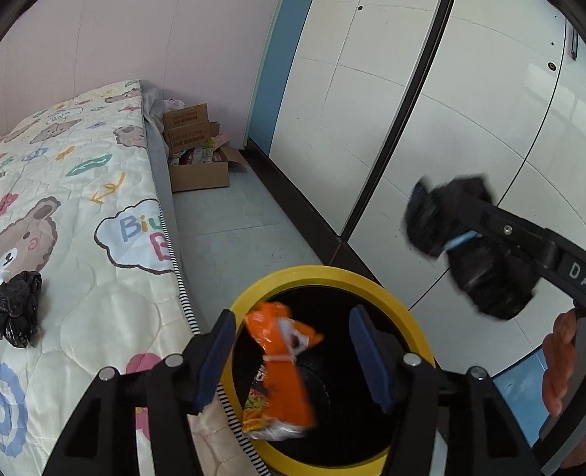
which is deeper point (x=262, y=94) or point (x=380, y=297) It's point (x=262, y=94).
Given point (x=145, y=189) and point (x=236, y=204), return the one closer to the camera. Point (x=145, y=189), I think.
Is it point (x=230, y=81) or point (x=360, y=79) that's farther from the camera? Point (x=230, y=81) is the more distant one.
Camera distance of point (x=383, y=89)? Approximately 65.4 cm.
